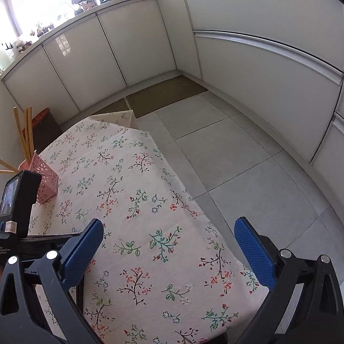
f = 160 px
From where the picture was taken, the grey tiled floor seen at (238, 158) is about 587 millimetres away.
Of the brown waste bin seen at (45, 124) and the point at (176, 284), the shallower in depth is the point at (176, 284).
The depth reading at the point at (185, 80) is 1101 millimetres.
